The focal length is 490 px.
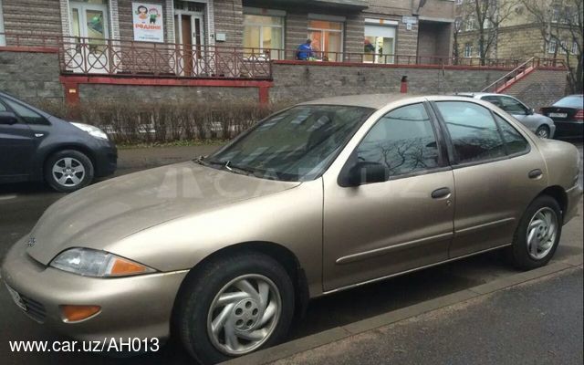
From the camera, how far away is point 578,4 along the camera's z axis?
29.4 ft

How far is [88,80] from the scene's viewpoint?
14578mm

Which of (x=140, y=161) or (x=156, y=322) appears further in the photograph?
(x=140, y=161)

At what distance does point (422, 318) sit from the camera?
3176 millimetres

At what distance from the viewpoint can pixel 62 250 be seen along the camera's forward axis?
8.57ft

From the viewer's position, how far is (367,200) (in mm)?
3186

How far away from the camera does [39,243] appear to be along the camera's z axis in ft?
9.29

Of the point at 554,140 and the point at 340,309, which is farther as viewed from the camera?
the point at 554,140

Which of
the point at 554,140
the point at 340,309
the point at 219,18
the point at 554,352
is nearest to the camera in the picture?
the point at 554,352

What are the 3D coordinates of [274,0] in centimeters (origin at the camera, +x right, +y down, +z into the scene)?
(-79, -806, 2177)

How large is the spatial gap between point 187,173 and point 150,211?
2.89 feet

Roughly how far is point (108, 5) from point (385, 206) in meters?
17.8

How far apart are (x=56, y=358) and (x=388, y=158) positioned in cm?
247

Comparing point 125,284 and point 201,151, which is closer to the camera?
point 125,284

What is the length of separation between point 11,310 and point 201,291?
5.90 feet

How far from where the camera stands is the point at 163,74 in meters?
16.6

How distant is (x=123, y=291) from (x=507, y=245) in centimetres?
317

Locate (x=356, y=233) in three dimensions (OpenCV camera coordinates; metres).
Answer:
(0.41, 0.32, 3.15)

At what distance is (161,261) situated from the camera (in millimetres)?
2506

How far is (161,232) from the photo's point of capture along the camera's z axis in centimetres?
256

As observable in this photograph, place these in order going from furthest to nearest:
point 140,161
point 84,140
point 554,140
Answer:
point 140,161
point 84,140
point 554,140

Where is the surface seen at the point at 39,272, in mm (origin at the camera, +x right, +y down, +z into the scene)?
(-1336, 476, 2604)

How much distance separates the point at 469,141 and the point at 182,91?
43.4ft
